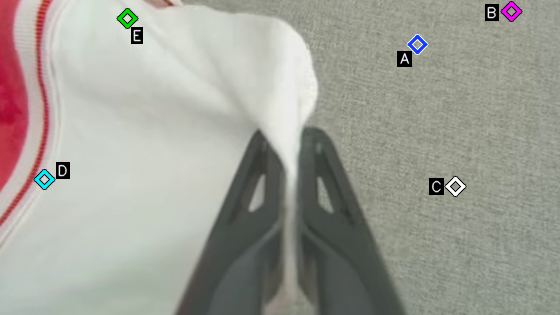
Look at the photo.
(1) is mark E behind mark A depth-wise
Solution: Nope.
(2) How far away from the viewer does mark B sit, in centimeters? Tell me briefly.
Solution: Approximately 27.1 centimeters.
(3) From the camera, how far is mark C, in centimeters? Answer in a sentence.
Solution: I'd estimate 22.7 centimeters.
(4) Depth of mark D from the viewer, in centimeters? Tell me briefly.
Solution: 15.6 centimeters or so.
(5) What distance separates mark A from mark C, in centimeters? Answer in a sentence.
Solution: I get 7.1 centimeters.
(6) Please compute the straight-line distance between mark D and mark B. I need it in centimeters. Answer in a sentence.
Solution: That's roughly 23.5 centimeters.
